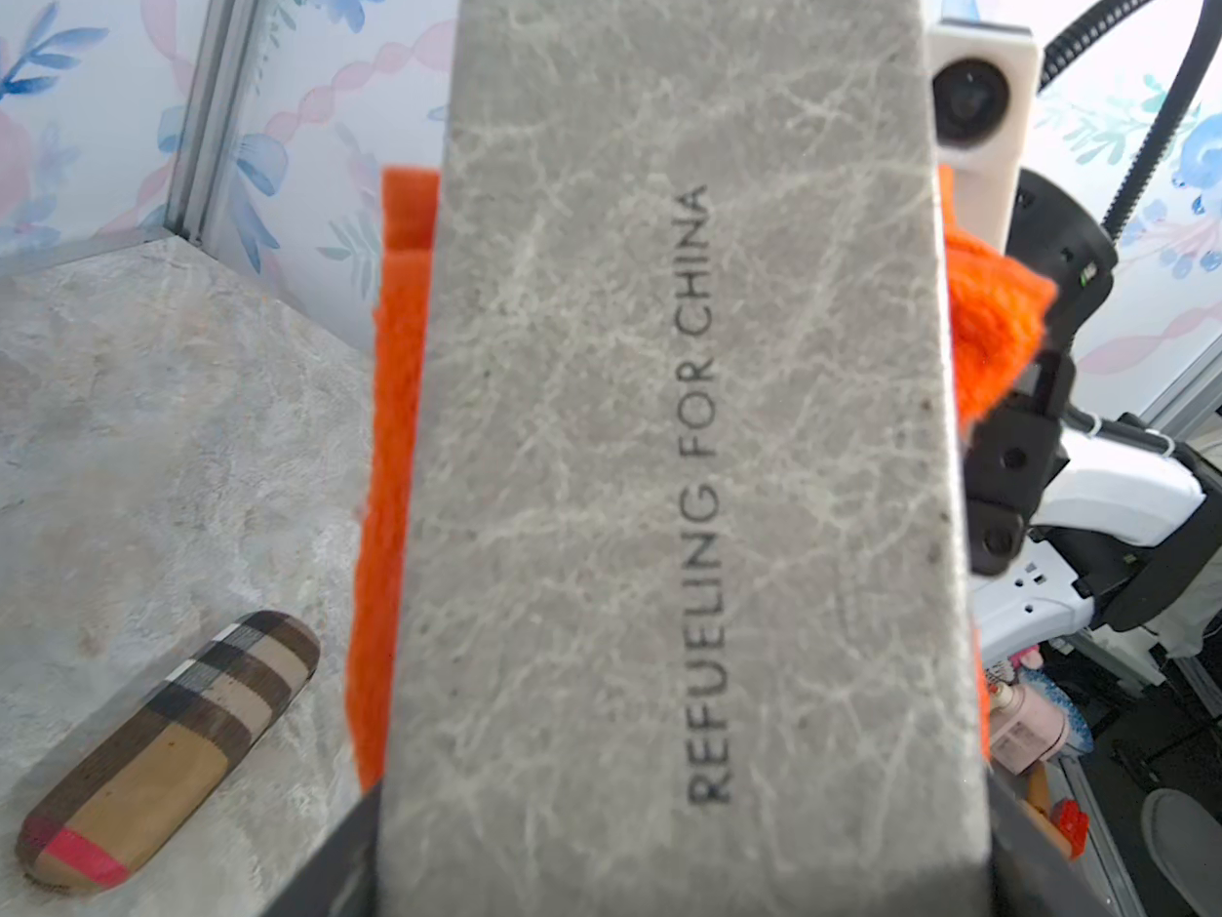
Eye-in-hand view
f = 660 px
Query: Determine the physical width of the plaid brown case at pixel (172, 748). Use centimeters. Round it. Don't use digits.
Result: Six centimetres.
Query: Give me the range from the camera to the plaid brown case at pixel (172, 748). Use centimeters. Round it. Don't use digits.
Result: Thirty-five centimetres.
